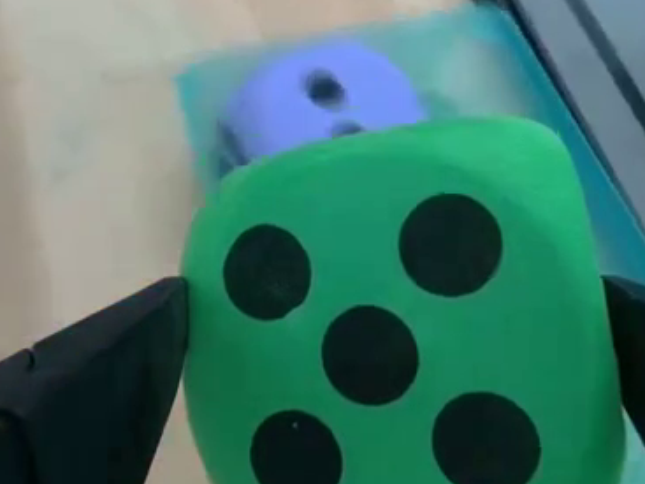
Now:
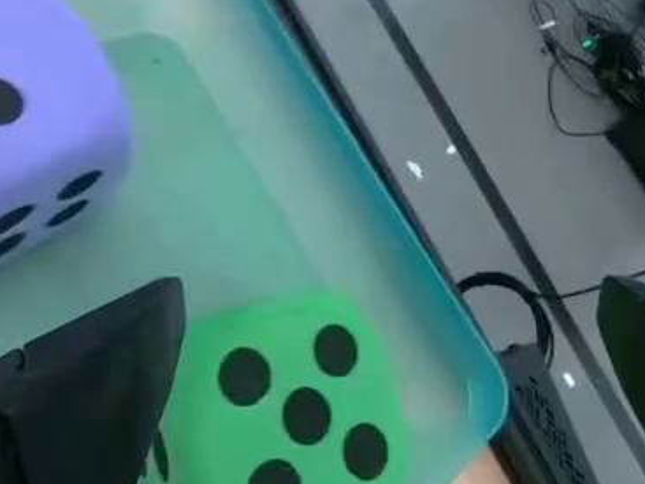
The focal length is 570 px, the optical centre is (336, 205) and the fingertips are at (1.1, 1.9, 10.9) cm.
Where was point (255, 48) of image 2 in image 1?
[523, 100]
